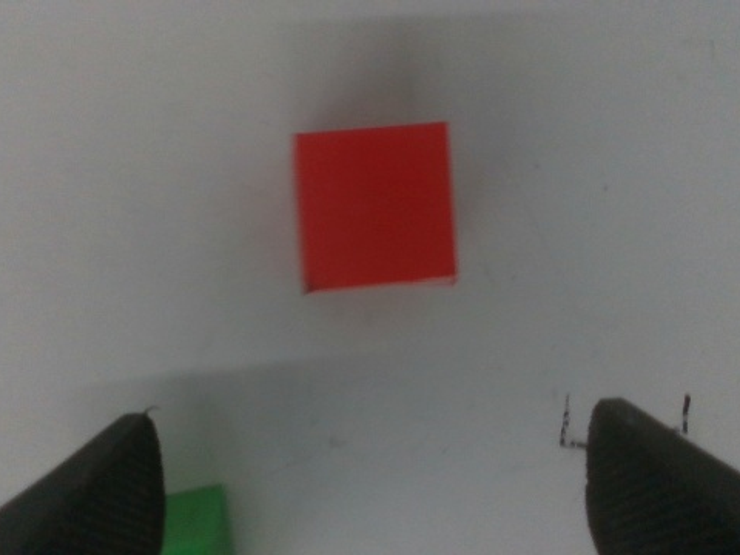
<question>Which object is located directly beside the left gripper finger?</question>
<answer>The green block</answer>
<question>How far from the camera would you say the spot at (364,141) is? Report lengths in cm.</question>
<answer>About 21.9 cm.</answer>
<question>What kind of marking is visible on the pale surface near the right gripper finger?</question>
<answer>Black hand-drawn lines forming corners</answer>
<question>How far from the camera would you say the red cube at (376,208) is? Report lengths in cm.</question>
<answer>About 21.9 cm.</answer>
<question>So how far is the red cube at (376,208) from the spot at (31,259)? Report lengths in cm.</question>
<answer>About 13.5 cm.</answer>
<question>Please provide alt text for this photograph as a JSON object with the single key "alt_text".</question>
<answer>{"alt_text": "View from a gripper camera of a red cube and a partly visible green block on a pale surface, with dark gripper fingers at the lower corners."}</answer>
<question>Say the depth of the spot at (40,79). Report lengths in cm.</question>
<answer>About 25.6 cm.</answer>
